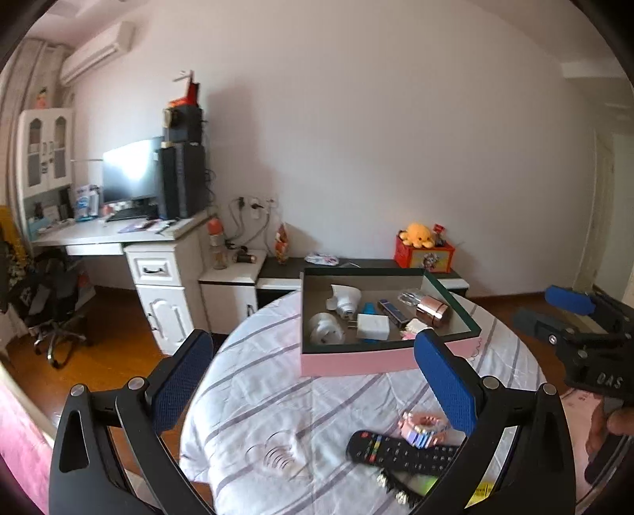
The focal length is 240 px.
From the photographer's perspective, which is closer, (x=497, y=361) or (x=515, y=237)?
(x=497, y=361)

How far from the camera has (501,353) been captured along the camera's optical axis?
304 millimetres

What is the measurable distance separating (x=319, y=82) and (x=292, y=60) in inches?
8.72

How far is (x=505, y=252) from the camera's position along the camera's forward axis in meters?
1.470

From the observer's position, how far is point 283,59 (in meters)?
1.030

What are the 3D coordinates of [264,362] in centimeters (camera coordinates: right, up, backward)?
(-6.5, -14.4, -32.2)

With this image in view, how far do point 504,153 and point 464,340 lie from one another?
170.0cm

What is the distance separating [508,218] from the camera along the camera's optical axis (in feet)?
4.496

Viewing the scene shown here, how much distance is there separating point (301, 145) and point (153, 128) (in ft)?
3.201

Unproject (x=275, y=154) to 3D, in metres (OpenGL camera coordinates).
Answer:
(-0.194, 0.582, -1.245)

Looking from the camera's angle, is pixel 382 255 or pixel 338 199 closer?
pixel 338 199

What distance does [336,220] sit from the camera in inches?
54.57

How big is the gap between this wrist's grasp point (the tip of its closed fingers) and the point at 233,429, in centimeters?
19.8

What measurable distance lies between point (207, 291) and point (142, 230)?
0.447m

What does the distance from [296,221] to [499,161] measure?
148.6 centimetres

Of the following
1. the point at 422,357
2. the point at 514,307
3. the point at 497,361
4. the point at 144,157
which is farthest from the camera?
the point at 514,307

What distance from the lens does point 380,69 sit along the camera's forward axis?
3.455 feet

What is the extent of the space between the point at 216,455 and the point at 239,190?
131.8cm

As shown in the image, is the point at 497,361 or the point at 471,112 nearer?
the point at 497,361

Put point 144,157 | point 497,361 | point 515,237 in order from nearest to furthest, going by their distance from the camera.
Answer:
point 497,361 → point 144,157 → point 515,237

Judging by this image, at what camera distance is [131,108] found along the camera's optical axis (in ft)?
3.498

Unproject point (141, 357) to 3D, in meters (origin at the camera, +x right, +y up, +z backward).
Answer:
(-0.977, -0.559, -1.081)

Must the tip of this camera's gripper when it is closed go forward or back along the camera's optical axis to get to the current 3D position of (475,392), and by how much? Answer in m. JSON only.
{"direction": "back", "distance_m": 0.073}

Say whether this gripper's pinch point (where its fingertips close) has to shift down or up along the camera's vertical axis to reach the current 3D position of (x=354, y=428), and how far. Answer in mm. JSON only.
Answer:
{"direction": "down", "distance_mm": 155}

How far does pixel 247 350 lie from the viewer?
34.3cm

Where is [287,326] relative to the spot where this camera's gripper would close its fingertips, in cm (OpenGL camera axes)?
(-4.0, -7.6, -26.9)

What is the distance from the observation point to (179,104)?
2.920 feet
